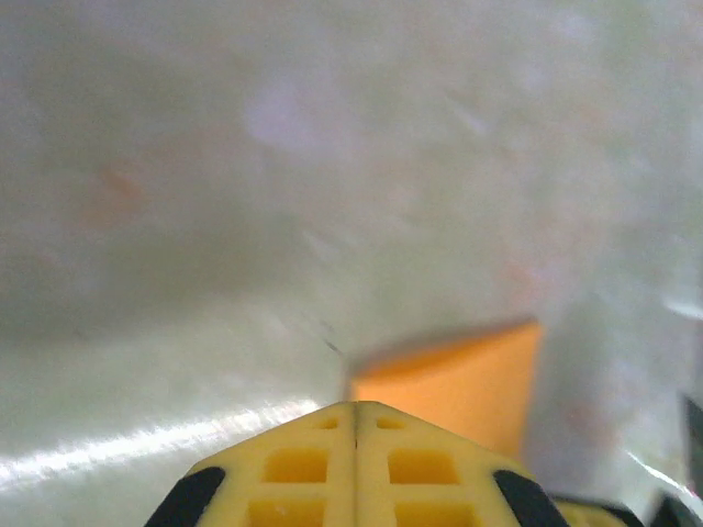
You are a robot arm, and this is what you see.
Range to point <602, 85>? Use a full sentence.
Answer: Relative to the camera, point <602, 85> sits at a depth of 17.4cm.
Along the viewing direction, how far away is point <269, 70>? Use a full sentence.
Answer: The estimated depth of point <269, 70> from the camera is 10.5cm.
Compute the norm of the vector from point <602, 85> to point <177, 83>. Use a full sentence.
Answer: Measured point to point, point <602, 85> and point <177, 83> are 16.4cm apart.
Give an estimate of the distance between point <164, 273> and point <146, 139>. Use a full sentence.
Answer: The estimated distance from point <146, 139> to point <164, 273> is 3.1cm.
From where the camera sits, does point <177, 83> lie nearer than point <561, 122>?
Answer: Yes.
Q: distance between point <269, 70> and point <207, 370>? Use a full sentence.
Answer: The real-world distance between point <269, 70> and point <207, 370> is approximately 7.9cm.
